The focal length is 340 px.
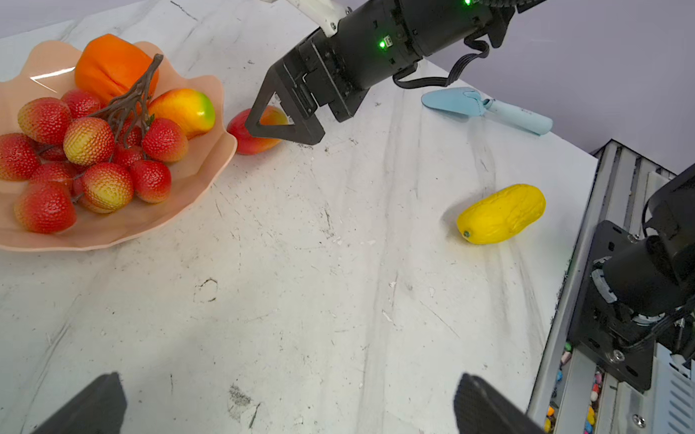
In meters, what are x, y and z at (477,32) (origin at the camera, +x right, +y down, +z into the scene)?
(0.085, -0.117, 0.242)

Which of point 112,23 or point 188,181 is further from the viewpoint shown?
point 112,23

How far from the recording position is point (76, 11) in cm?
45.0

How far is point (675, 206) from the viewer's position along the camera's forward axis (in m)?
0.349

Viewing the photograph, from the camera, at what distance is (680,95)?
568mm

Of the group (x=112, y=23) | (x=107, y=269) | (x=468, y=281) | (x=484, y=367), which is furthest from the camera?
(x=112, y=23)

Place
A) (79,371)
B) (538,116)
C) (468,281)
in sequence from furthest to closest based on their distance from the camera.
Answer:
(538,116), (468,281), (79,371)

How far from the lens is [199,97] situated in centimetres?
30.7

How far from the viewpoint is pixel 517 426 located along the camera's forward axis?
0.269 ft

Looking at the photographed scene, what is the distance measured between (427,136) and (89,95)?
1.368ft

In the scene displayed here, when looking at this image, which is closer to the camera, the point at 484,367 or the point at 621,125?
the point at 484,367

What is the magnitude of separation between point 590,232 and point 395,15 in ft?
1.297

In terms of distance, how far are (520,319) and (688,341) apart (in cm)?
15.4

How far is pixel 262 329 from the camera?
0.927 ft

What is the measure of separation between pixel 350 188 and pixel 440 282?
136 millimetres

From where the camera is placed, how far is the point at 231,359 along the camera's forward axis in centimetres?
26.2

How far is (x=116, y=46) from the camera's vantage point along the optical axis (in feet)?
0.928

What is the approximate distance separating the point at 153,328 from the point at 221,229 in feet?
0.340

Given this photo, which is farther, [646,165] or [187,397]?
[646,165]

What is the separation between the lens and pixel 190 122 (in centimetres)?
29.6

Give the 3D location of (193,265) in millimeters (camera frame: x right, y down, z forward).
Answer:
(-142, 41, 292)

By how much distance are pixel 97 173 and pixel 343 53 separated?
0.215 m

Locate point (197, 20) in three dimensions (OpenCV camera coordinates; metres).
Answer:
(-0.248, -0.304, 0.514)
